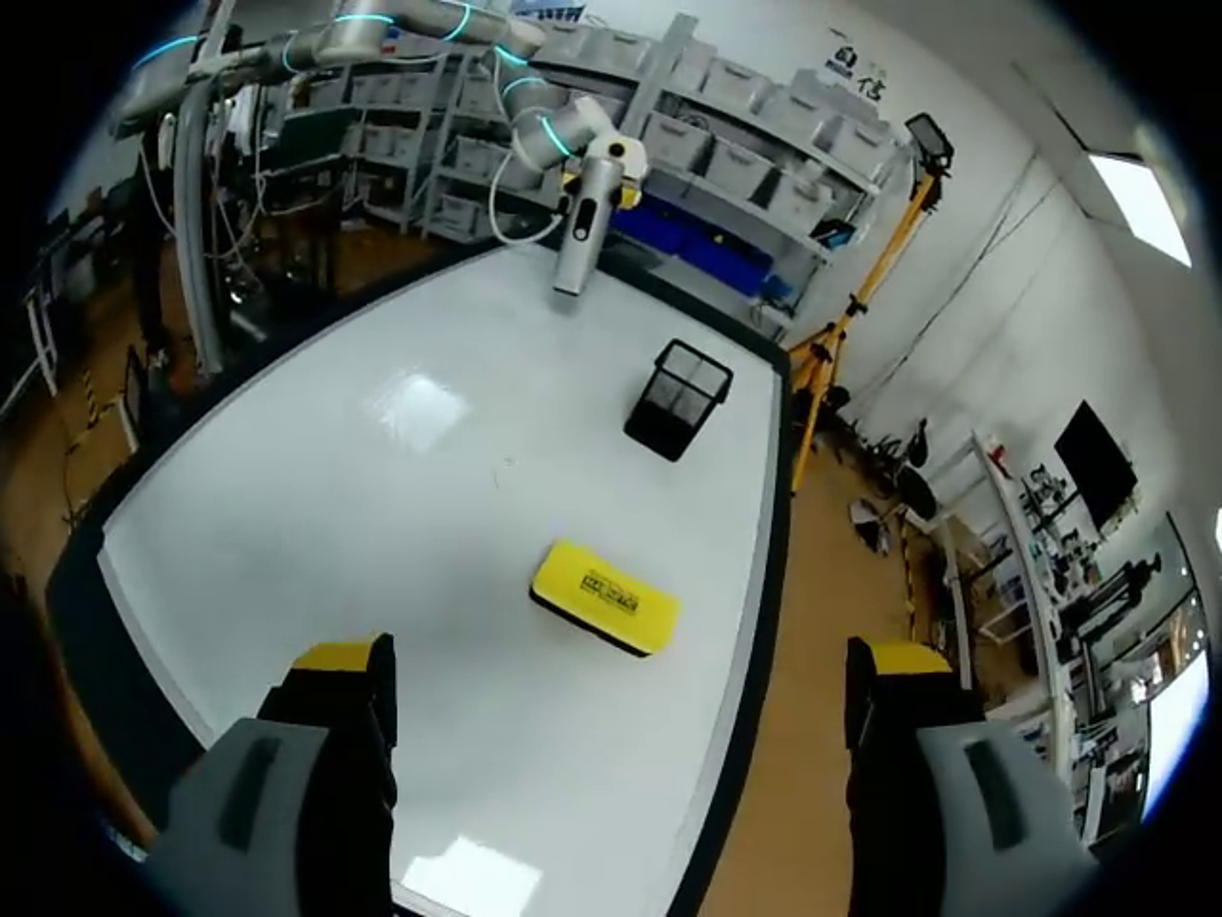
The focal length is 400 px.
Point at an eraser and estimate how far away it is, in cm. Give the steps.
Location: (600, 593)
Opposite edges: (541, 563), (673, 636)
Apparent size = √((673 - 541)² + (636 - 563)²) = 151 px
Real size ≈ 11.5 cm
Depth = focal length · real size / apparent size = 400 · 11.5 / 151 = 30.5 cm
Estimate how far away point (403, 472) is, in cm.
31.6
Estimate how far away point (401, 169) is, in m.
1.988
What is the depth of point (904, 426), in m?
2.318
